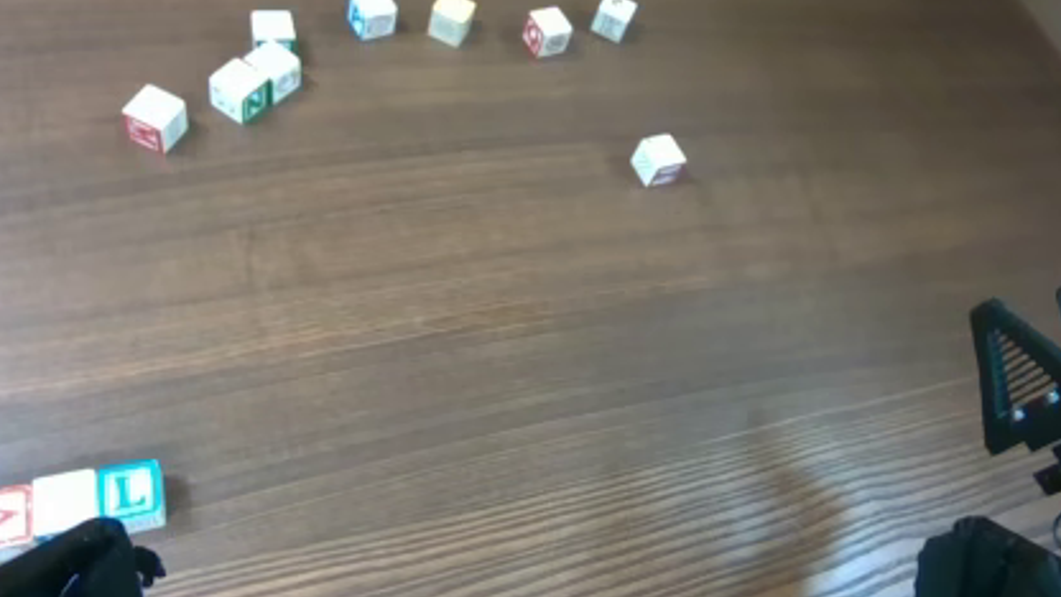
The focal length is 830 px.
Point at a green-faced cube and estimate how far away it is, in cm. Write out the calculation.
Location: (131, 480)
Opposite edges: (128, 464), (134, 530)
Apparent span = sqrt((134 - 128)^2 + (530 - 464)^2) = 66 px
Actual span ≈ 3.6 cm
Depth = focal length * actual span / apparent span = 830 * 3.6 / 66 = 45.3 cm
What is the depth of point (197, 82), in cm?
62.7
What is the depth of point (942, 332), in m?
0.695
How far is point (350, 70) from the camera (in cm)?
67.4
